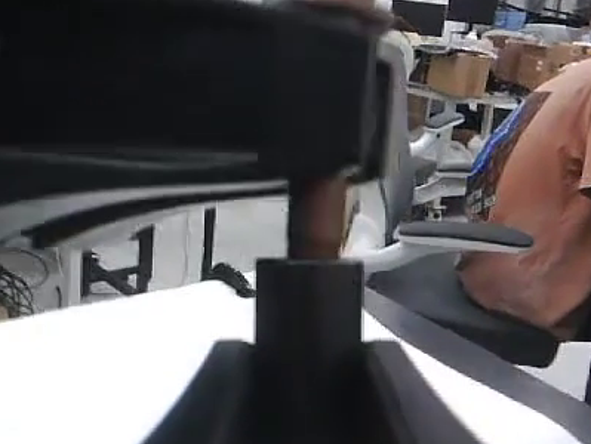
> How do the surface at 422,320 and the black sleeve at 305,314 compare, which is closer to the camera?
black sleeve at 305,314
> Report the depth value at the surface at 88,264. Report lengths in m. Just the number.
2.696
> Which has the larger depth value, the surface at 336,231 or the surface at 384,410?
surface at 336,231
